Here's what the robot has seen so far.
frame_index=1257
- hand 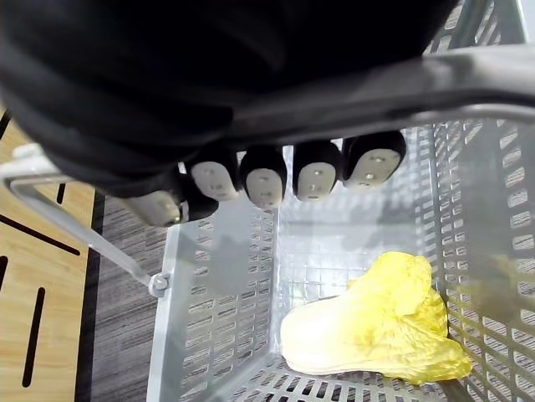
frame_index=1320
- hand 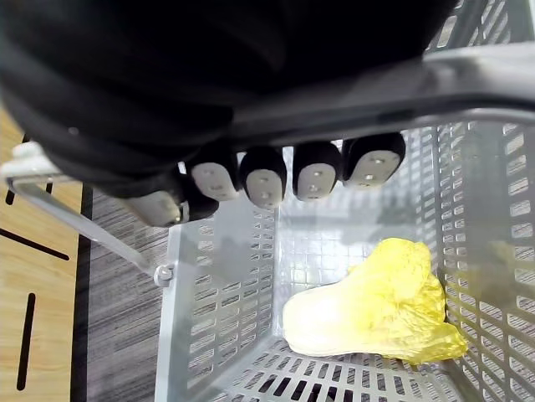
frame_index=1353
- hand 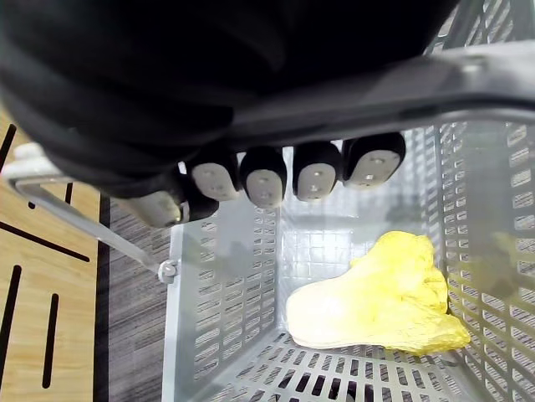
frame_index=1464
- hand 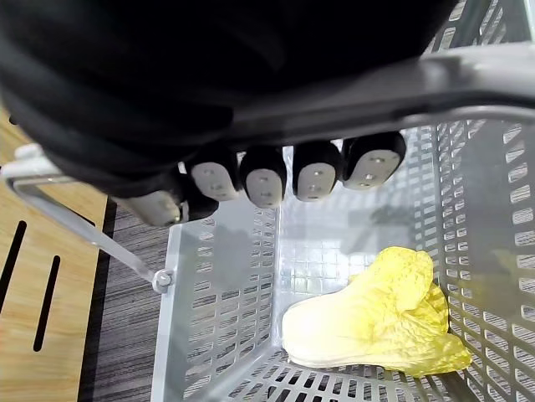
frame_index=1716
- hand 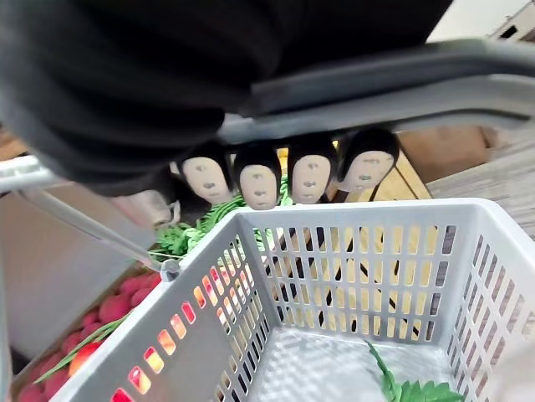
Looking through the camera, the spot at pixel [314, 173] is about 8.2 cm away.
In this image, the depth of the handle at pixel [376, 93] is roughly 6.1 cm.
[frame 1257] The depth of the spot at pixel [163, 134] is 5.9 cm.
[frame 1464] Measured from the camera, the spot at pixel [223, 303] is 24.2 cm away.
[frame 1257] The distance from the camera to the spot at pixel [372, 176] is 8.8 cm.
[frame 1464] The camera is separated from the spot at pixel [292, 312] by 29.4 cm.
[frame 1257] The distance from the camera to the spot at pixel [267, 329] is 31.2 cm.
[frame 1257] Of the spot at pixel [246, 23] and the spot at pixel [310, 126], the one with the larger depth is the spot at pixel [310, 126].
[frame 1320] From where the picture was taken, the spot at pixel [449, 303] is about 25.8 cm away.
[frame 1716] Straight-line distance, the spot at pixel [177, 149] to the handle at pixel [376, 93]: 5.0 cm.
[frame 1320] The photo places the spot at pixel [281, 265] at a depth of 34.1 cm.
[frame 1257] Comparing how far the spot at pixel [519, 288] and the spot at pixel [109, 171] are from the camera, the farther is the spot at pixel [519, 288].
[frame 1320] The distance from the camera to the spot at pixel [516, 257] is 14.8 cm.
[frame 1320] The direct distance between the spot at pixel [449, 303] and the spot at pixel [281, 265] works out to 18.5 cm.
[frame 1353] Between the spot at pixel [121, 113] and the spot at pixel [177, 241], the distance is 15.7 cm.
